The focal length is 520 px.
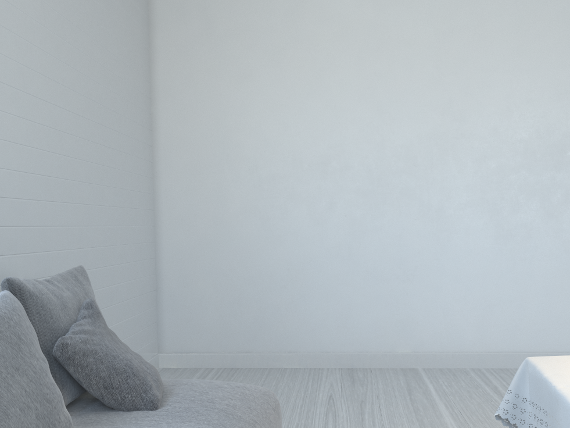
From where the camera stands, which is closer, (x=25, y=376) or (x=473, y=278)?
(x=25, y=376)

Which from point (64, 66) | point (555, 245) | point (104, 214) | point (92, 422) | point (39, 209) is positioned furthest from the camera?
point (555, 245)

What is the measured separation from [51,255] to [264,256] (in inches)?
79.5

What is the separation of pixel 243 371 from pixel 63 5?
10.4 ft

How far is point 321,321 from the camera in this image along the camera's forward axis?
15.1 feet

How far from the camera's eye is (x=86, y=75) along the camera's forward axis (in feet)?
11.7

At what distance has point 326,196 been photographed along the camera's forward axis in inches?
182

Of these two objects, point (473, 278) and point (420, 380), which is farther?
point (473, 278)

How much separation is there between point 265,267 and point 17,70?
259cm

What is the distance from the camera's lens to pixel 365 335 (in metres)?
4.56

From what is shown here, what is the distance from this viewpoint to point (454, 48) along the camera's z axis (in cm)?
453

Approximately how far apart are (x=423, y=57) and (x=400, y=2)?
536 millimetres

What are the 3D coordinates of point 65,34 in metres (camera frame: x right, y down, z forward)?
(-1.41, -1.15, 3.31)

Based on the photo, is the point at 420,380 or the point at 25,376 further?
the point at 420,380

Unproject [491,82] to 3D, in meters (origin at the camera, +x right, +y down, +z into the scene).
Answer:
(1.79, -1.14, 4.49)

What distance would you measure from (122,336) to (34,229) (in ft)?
4.62

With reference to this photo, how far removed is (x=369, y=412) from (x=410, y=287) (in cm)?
138

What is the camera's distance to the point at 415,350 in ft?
14.8

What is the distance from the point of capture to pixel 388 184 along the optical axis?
4566mm

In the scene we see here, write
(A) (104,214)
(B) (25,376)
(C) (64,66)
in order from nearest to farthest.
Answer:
1. (B) (25,376)
2. (C) (64,66)
3. (A) (104,214)

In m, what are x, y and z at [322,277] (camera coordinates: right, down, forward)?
(0.33, 0.57, 4.61)

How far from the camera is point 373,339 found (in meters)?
4.55

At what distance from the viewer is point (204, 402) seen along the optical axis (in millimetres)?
2186
